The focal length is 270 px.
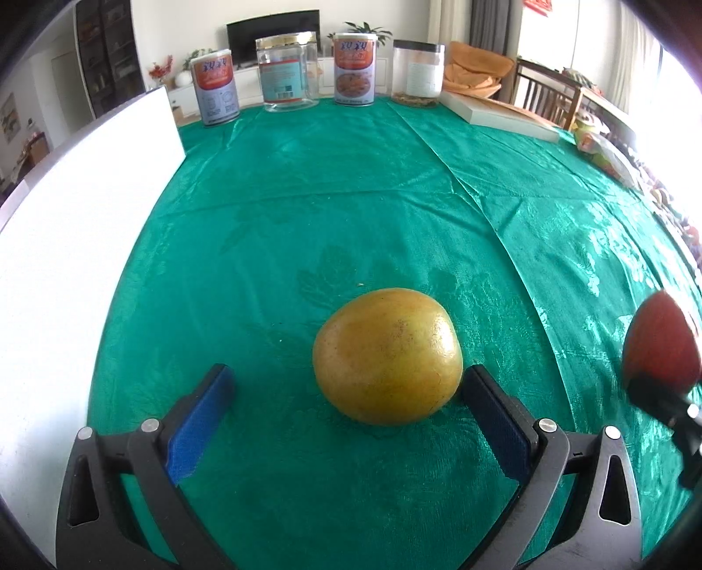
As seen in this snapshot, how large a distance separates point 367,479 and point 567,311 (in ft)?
0.487

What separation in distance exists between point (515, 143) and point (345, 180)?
0.924 feet

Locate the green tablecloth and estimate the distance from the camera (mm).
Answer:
[351,197], 185 mm

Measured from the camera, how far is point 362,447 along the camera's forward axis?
9.4cm

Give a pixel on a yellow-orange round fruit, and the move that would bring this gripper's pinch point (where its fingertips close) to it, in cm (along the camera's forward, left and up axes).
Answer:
(388, 358), offset (-5.5, -1.2, 1.6)

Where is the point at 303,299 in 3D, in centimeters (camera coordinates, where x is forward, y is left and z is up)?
(13.6, 2.2, -0.4)

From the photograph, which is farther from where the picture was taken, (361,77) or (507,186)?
(361,77)

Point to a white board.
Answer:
[88, 219]

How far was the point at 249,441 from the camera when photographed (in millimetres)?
94

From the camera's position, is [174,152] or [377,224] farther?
[174,152]

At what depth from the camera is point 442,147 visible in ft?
0.810

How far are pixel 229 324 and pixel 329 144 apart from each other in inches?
8.06

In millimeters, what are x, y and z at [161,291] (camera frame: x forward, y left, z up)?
(139, 114, 0)

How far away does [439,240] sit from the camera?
0.161 metres

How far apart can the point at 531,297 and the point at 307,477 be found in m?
0.150

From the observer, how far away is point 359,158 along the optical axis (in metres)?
0.224

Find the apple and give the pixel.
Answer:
[663,347]

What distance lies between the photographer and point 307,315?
0.428 feet

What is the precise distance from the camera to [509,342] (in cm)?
11.9

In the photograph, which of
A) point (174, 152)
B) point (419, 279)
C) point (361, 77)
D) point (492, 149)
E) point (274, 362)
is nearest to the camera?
point (274, 362)

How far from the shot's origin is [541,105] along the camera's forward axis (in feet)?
4.132
